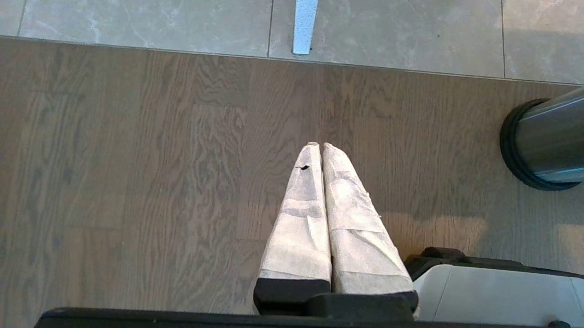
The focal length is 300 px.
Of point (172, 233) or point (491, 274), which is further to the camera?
point (172, 233)

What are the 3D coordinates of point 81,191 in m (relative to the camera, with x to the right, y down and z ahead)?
(-0.481, 0.052, 0.671)

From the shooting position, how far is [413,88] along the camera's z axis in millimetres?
742

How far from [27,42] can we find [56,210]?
419mm

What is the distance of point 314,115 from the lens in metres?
0.722

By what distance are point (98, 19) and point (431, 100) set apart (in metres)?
0.854

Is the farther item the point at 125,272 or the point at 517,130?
the point at 517,130

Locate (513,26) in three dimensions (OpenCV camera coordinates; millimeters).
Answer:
(586, -377, 778)

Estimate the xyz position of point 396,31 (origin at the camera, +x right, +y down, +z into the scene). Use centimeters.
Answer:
(26.9, -35.6, 76.3)

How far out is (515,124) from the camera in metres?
0.711

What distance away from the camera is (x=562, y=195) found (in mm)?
719

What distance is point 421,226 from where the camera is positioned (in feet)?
2.282

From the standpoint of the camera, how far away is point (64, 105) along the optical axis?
69.6cm

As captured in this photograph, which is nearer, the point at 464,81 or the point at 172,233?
the point at 172,233

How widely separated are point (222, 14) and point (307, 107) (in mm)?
324

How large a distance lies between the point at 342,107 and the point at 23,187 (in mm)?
762

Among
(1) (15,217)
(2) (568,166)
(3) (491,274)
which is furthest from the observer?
(1) (15,217)

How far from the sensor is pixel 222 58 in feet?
2.402

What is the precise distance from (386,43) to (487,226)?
51.6 cm

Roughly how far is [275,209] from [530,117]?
62.7cm

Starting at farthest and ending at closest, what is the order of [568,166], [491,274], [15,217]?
[15,217] → [568,166] → [491,274]

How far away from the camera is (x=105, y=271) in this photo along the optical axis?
65.0cm

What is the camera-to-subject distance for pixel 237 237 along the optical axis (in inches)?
26.44
